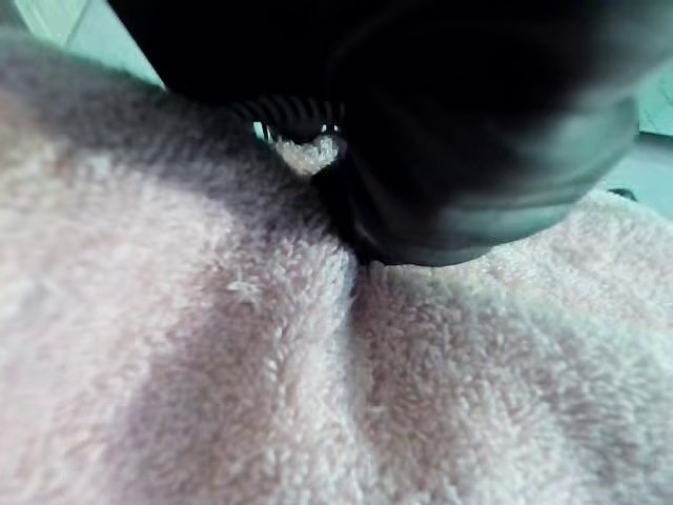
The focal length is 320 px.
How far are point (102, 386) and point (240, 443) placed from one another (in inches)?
1.20

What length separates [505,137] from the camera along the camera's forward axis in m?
0.06

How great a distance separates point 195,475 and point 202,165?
0.238ft

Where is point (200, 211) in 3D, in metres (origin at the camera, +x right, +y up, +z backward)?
(-0.038, 0.013, -0.082)

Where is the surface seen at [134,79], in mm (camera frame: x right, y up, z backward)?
(-59, 51, -89)

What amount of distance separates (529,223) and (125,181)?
99 millimetres

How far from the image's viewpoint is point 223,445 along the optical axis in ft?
0.22

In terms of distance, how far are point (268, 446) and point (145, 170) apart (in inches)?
2.84

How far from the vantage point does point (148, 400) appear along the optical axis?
6.7 centimetres

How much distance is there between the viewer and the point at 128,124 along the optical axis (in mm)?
82

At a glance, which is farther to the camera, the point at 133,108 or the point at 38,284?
the point at 133,108

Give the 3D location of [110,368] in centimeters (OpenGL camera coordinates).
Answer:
(-4.9, -2.2, -6.7)

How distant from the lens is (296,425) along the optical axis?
0.07 metres

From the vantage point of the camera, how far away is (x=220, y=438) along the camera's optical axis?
6.6 centimetres

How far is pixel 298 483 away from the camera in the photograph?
0.07 metres

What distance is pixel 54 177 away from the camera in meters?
0.07

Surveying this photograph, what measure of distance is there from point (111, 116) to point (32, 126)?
1.7cm

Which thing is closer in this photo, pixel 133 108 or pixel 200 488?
pixel 200 488

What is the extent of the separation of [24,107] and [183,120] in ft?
0.11

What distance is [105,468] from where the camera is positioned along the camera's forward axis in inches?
2.37
